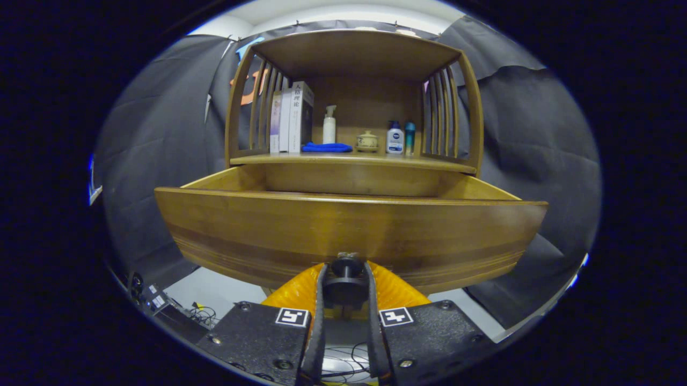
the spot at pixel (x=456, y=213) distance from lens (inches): 4.9
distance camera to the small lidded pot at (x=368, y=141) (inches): 21.6
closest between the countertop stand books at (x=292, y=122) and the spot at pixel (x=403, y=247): spot at pixel (x=403, y=247)
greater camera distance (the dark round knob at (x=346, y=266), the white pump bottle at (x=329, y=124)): white pump bottle
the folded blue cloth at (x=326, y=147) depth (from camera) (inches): 19.7
